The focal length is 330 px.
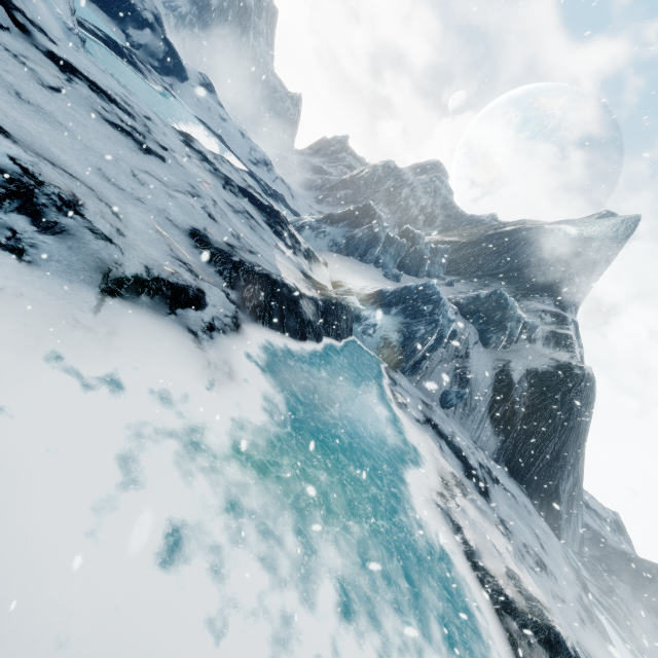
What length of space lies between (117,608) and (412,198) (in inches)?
3328

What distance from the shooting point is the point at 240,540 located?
16.2 ft

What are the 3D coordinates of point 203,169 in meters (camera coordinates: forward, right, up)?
(18.69, -7.15, 9.08)

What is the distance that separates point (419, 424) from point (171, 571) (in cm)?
1414

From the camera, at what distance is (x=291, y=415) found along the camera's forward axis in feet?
27.6

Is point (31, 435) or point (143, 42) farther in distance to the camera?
point (143, 42)

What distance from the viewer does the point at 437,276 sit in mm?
40469

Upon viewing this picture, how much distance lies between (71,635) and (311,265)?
73.4 feet

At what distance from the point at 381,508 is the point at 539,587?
9069 mm

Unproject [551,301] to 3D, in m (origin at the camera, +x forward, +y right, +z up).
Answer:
(37.47, 25.35, 3.10)

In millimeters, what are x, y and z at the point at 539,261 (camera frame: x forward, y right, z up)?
(43219, 27619, 8846)

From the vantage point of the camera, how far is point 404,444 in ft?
43.9

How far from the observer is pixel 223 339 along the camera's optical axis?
8.06m

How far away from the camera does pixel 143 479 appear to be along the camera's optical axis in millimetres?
4465

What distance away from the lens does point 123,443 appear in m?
4.60

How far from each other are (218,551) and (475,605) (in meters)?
7.83

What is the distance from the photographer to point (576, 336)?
34594 millimetres

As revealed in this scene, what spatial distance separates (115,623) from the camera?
3242mm

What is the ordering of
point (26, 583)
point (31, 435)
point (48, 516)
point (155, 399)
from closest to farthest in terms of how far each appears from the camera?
point (26, 583) < point (48, 516) < point (31, 435) < point (155, 399)

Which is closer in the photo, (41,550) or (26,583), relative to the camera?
(26,583)

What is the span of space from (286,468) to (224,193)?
16.4 meters

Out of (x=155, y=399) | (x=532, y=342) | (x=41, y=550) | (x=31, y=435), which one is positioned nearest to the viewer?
(x=41, y=550)

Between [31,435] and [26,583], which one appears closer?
[26,583]
